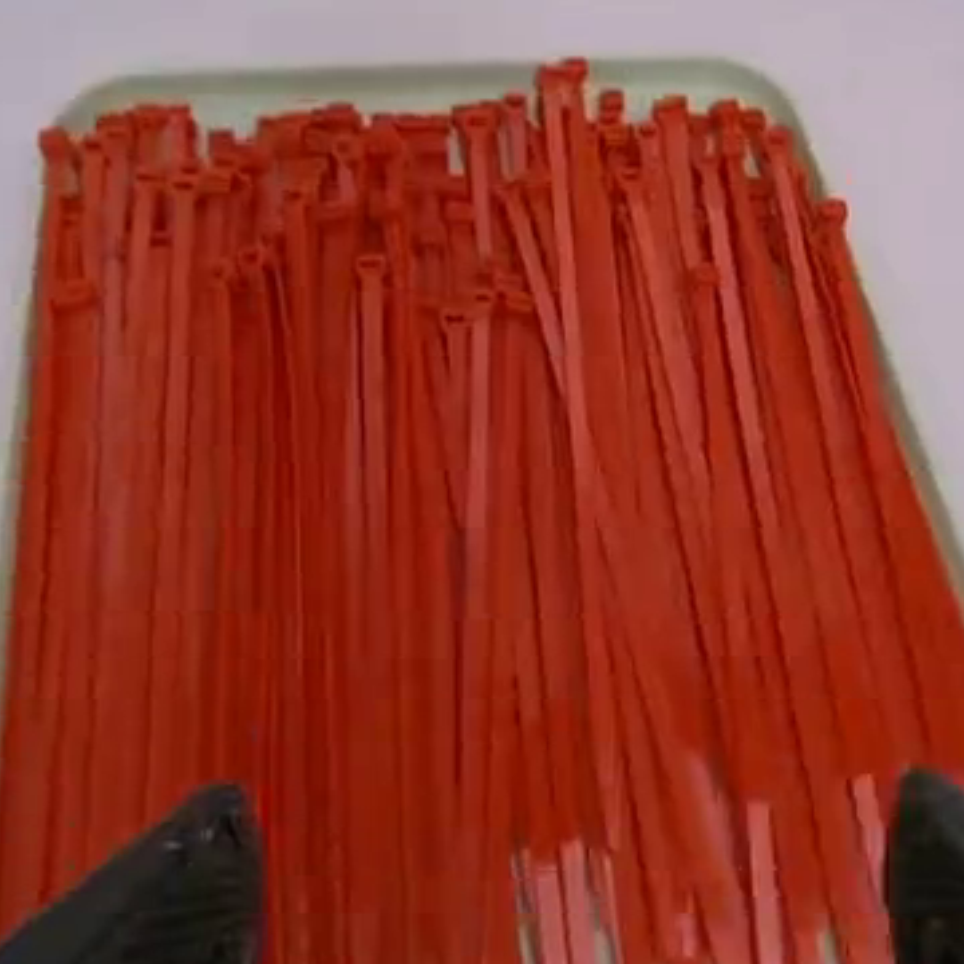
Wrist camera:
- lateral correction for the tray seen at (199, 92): Left
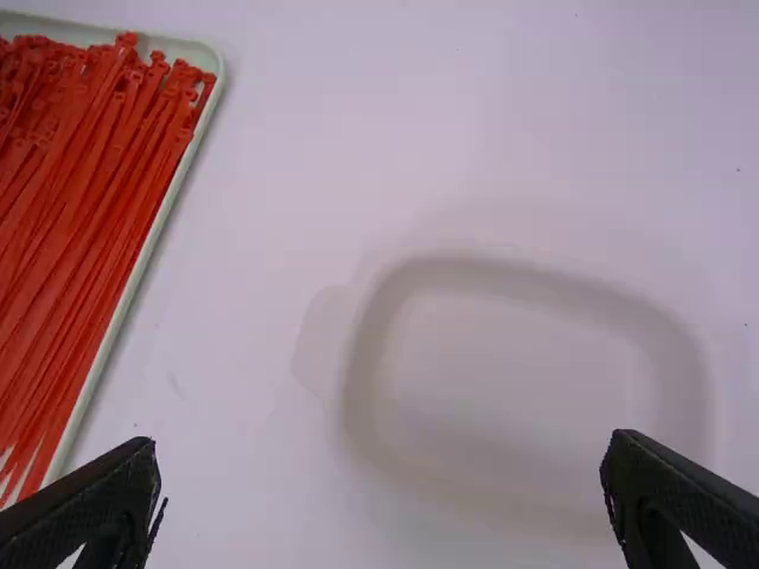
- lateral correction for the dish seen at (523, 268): Right
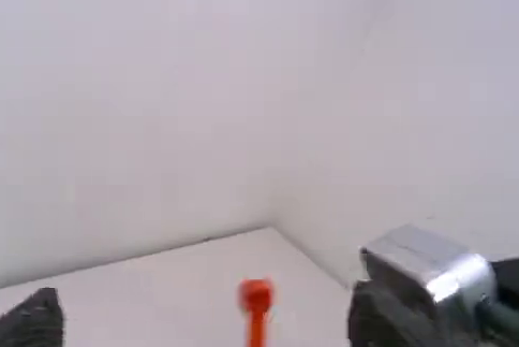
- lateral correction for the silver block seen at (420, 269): Right
